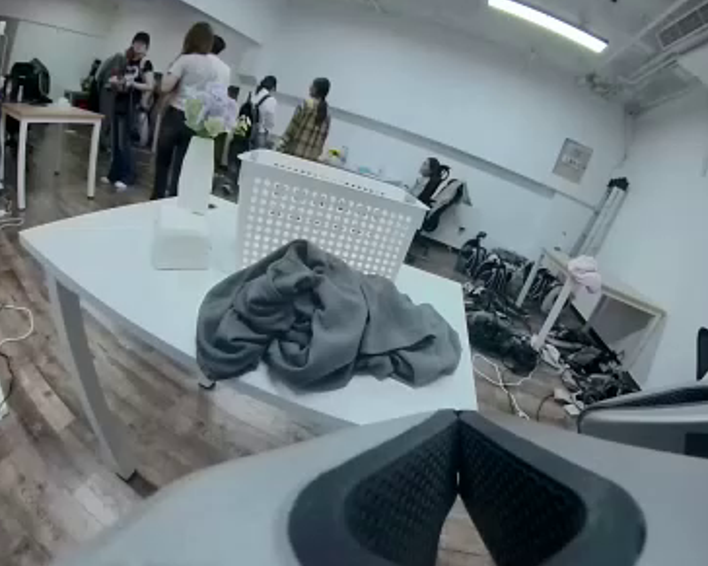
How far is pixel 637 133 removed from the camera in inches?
98.18

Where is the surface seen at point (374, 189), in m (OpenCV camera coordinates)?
(0.044, -0.234, 0.726)

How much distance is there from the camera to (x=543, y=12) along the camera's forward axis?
1629 mm

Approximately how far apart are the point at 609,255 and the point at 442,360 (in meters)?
3.694

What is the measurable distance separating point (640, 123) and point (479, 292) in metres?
3.521

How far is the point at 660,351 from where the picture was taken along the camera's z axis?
1476mm

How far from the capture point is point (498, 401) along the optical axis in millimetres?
1492

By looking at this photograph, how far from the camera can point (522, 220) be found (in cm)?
360.8

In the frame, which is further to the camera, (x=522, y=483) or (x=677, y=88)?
(x=677, y=88)

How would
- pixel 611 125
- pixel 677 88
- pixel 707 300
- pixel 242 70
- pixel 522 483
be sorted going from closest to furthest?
pixel 522 483
pixel 707 300
pixel 677 88
pixel 611 125
pixel 242 70

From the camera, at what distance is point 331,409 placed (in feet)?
1.124

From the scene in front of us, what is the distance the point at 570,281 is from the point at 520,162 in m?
2.419

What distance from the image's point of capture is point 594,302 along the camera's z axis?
2577 mm

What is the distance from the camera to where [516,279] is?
3060 millimetres

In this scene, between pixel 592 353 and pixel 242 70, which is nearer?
pixel 592 353

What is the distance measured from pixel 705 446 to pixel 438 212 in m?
3.847

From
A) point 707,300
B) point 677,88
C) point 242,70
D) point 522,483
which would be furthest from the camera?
point 242,70

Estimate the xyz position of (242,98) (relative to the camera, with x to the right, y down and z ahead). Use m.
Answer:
(-2.005, -2.958, 4.505)

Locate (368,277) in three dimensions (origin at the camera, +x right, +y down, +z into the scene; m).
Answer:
(0.022, -0.009, 0.459)

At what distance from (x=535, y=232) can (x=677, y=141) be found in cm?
222.8

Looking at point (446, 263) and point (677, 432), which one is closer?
point (677, 432)

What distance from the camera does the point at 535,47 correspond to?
2.618 meters

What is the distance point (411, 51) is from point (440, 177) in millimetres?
2258
